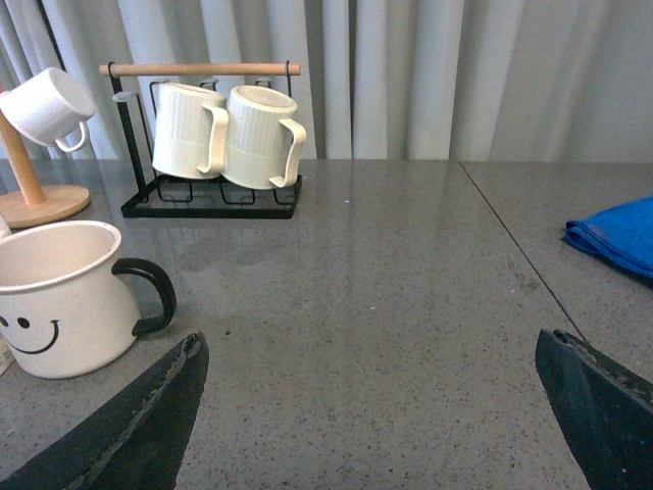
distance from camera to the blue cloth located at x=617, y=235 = 41.7 centimeters
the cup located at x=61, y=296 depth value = 25.1 centimeters
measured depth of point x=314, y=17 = 63.7 centimeters
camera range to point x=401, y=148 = 74.1 centimeters
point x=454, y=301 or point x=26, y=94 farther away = point x=26, y=94
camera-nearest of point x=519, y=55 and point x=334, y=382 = point x=334, y=382
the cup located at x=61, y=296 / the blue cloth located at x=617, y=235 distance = 49.8 centimeters
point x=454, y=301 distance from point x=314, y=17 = 51.3 centimeters
